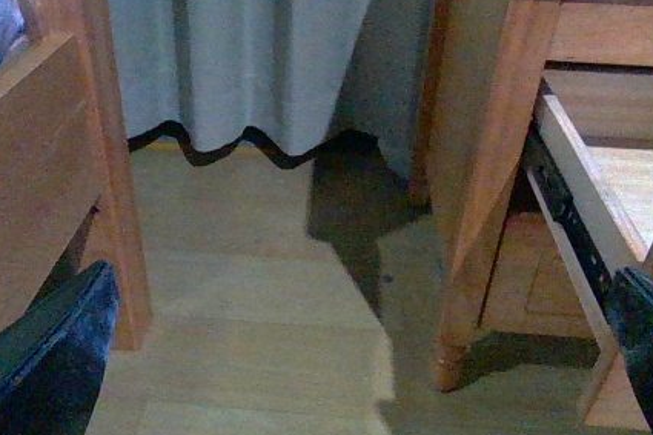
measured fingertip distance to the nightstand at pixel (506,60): 40 cm
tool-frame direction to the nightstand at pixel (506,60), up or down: down
